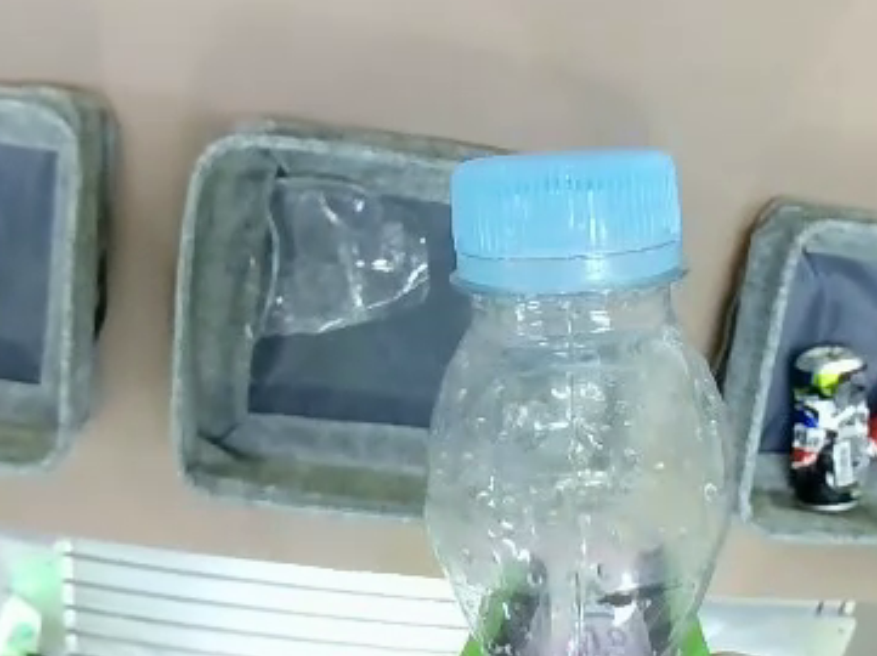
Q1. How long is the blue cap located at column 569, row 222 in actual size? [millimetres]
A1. About 29 millimetres, I think.

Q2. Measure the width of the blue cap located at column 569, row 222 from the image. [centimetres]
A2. About 1.6 centimetres.

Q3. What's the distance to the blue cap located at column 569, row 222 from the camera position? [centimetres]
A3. The depth is 10.2 centimetres.

